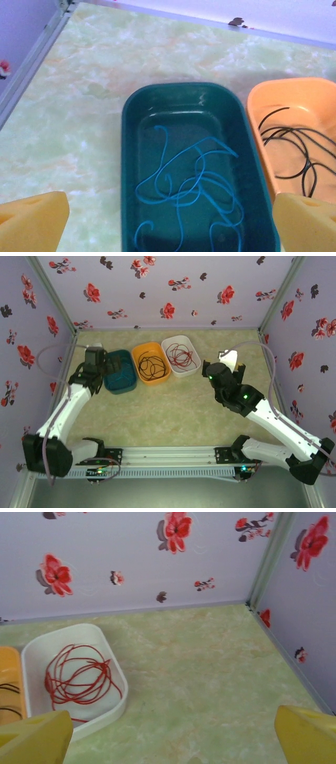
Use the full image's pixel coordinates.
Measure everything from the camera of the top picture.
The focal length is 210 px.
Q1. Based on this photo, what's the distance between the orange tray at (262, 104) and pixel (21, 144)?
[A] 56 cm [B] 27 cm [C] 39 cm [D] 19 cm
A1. [C]

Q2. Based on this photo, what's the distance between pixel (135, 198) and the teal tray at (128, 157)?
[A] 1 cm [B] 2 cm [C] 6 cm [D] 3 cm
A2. [C]

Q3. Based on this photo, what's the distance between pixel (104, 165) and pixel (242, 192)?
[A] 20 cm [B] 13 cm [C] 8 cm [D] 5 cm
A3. [A]

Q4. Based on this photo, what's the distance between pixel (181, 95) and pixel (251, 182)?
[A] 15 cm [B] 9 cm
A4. [A]

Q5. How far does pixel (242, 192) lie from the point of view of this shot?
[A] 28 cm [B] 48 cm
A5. [A]

